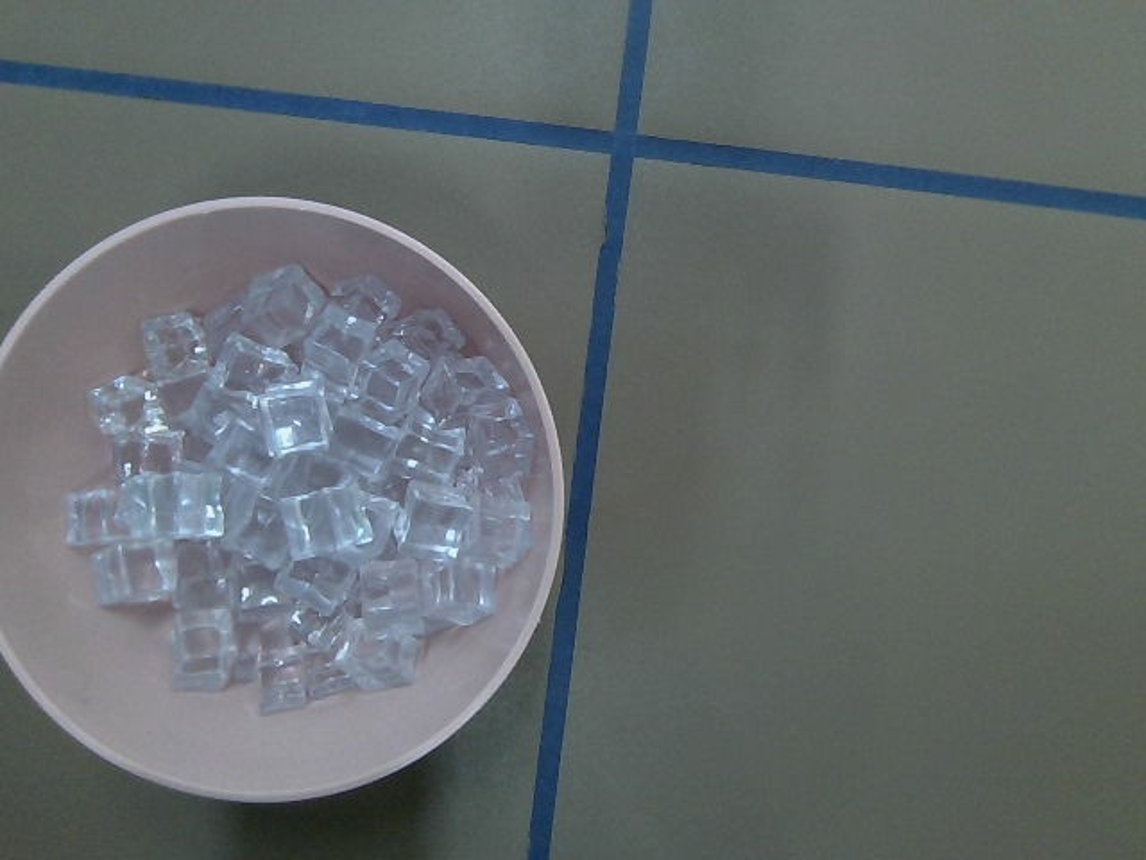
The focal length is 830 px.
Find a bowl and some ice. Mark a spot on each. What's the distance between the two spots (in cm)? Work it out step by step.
Bowl: at (94, 663), depth ≈ 30.2 cm
Ice: at (133, 572), depth ≈ 32.0 cm
Gap in the image plane ≈ 3.1 cm
Depth gap = 32.0 − 30.2 = 1.8 cm
Total distance = √(gap in the image plane² + depth gap²) = √(3.1² + 1.8²) = 3.6 cm
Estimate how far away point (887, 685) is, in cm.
37.5
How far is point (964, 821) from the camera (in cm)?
37.5
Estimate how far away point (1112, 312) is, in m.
0.375
